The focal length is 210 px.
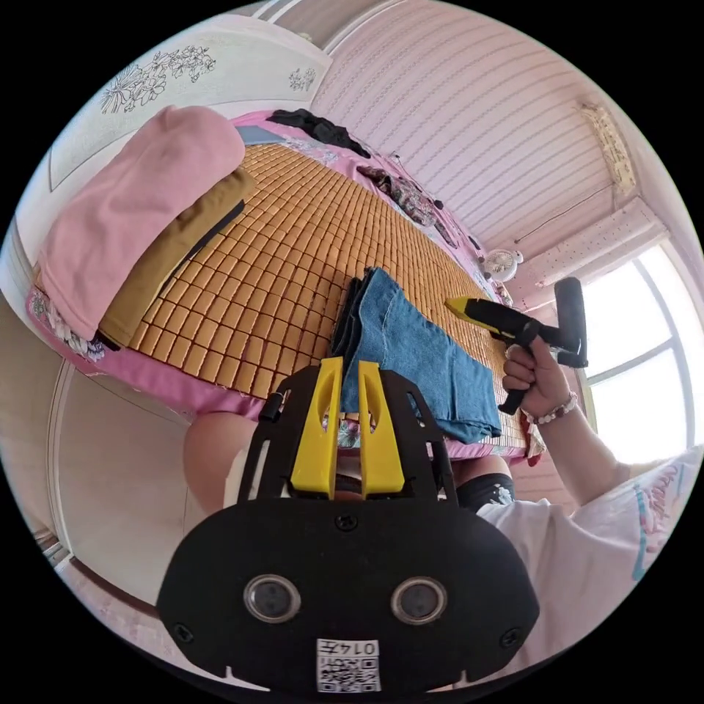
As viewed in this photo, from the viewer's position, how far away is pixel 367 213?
54.7 cm

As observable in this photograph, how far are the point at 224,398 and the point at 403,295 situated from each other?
1.146 feet

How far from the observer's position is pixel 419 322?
422 millimetres

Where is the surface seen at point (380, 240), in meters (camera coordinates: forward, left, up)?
(0.514, -0.076, 0.326)

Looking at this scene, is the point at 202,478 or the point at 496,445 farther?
the point at 496,445

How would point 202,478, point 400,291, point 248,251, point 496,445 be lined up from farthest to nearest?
point 496,445 > point 400,291 > point 248,251 > point 202,478

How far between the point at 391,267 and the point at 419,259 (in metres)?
0.199

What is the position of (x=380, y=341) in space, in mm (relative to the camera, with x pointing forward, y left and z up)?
(311, -41, 27)

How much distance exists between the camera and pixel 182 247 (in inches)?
7.06

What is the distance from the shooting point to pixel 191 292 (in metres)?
0.222

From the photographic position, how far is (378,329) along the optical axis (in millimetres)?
322

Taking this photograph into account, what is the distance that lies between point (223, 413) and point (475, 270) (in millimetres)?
1352

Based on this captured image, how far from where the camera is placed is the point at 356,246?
448 mm

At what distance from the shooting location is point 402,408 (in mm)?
89

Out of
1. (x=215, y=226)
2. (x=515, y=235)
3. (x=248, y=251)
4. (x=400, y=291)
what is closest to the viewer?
(x=215, y=226)

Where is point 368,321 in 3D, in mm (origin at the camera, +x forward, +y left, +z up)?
(316, -23, 58)

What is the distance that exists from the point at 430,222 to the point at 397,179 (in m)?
0.316

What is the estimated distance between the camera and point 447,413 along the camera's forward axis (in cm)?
39.3

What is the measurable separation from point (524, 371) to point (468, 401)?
10.73 inches

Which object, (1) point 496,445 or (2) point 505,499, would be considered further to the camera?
(1) point 496,445

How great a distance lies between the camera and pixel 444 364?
1.419 ft

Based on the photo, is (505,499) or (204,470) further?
(505,499)

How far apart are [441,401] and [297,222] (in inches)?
18.73
